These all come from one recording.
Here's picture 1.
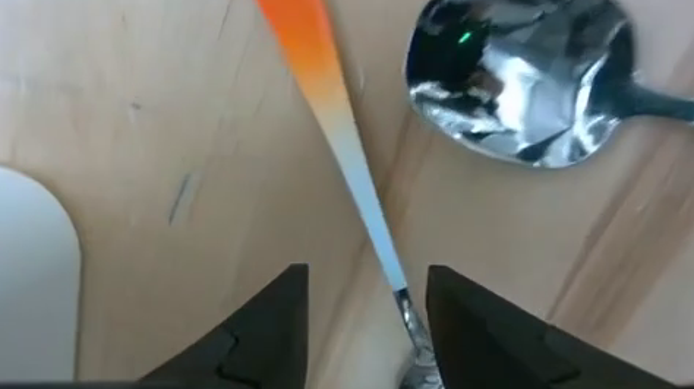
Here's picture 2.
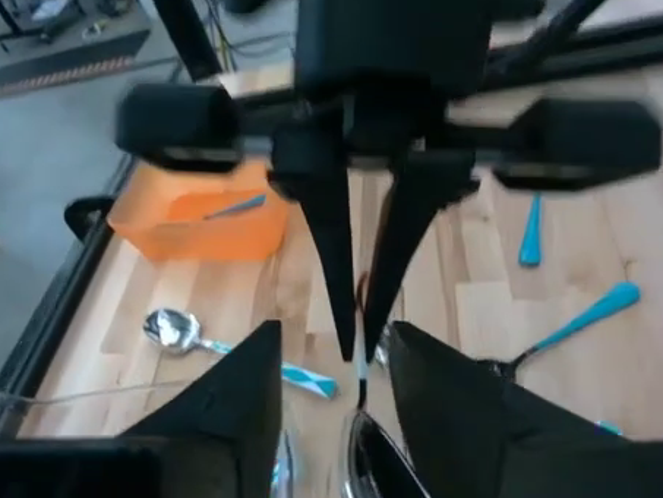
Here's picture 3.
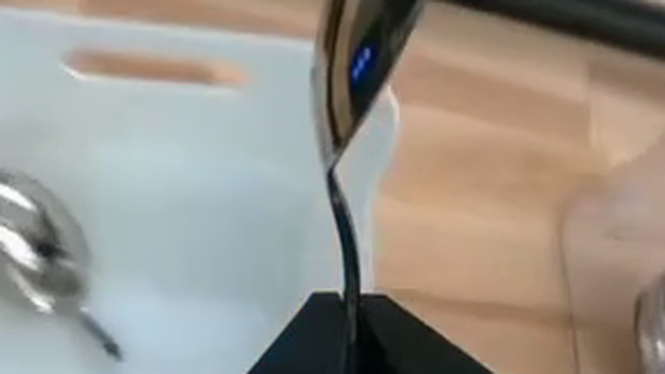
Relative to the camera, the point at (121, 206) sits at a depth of 26.6 centimeters.
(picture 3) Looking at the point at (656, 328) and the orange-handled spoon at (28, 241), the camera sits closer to the orange-handled spoon at (28, 241).
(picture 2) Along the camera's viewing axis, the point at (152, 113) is 16.3 centimeters out.
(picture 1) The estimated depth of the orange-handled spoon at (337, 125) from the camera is 12.4 centimeters.
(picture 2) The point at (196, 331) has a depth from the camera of 44.6 centimeters.
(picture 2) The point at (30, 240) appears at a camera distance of 208.1 centimeters.
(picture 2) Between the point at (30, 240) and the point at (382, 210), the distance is 236.8 centimeters.
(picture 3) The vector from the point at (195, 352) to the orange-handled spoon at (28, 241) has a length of 7.1 centimeters.
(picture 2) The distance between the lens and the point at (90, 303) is 51.1 centimeters.
